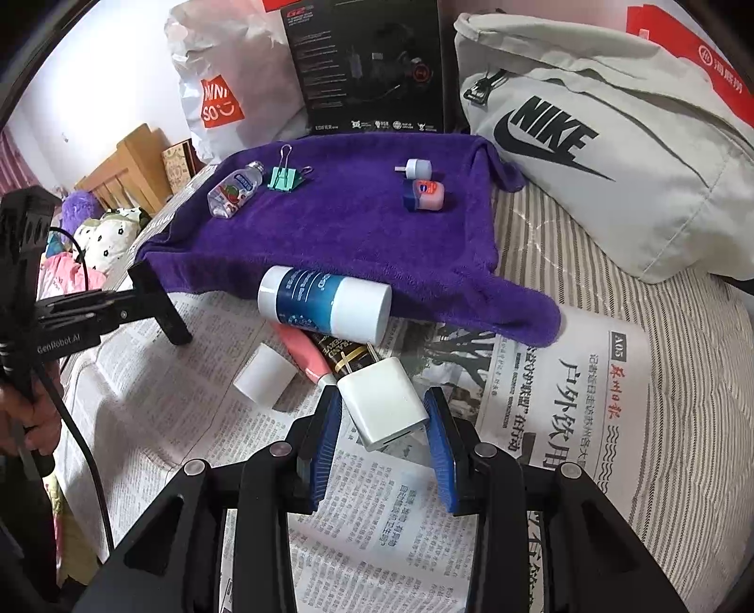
Approaching the white wall charger to sweep it over to the white cap at (265, 380): come at it from the left or right, in camera terms? right
To stop the white wall charger from being pushed sideways into the white cap at (265, 380), which side of the white wall charger should a stopper go on, right or left, as the camera sees it? left
For a loop over y counting up from 0 in top-left-origin pixel coordinates, which is reached first, the white wall charger or the blue-and-white bottle at (325, 304)? the blue-and-white bottle
